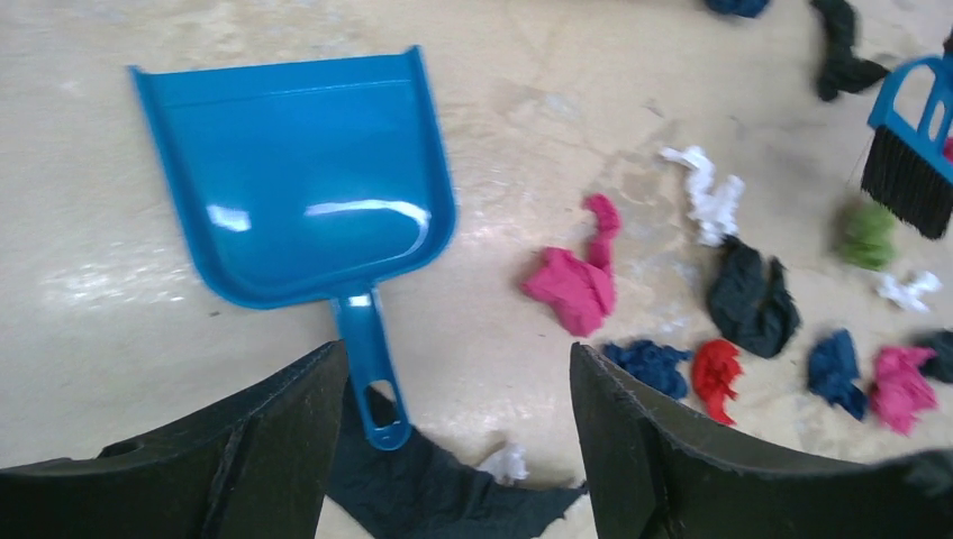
From the red scrap @ (716,370), the jaws are off to the left as seen in the photo.
Horizontal side of the fingertips where the blue dustpan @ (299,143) appears: left
The gripper backs away from the white scrap @ (713,204) by moving to the left.
